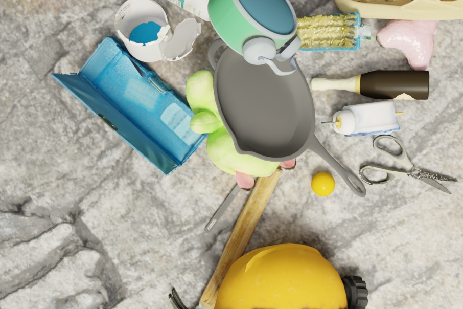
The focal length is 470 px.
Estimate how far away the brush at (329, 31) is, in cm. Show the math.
Opposite edges: (297, 35), (370, 30)
True span across the line of sight ≈ 11.4 cm
Apparent span = √((370 - 297)² + (35 - 30)²) = 73 px
Depth = focal length × true span / apparent span = 470 × 11.4 / 73 = 73.4 cm
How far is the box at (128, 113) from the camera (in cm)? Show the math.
Opposite edges: (87, 60), (193, 152)
True span across the line of sight ≈ 22.1 cm
Apparent span = √((193 - 87)² + (152 - 60)²) = 140 px
Depth = focal length × true span / apparent span = 470 × 22.1 / 140 = 74.2 cm
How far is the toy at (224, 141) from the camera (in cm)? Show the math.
Opposite edges: (190, 76), (267, 176)
True span across the line of sight ≈ 19.9 cm
Apparent span = √((267 - 190)² + (176 - 76)²) = 126 px
Depth = focal length × true span / apparent span = 470 × 19.9 / 126 = 74.2 cm
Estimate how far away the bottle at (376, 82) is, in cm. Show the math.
Opposite edges: (310, 84), (429, 84)
True span across the line of sight ≈ 18.8 cm
Apparent span = 429 - 310 = 119 px
Depth = focal length × true span / apparent span = 470 × 18.8 / 119 = 74.3 cm
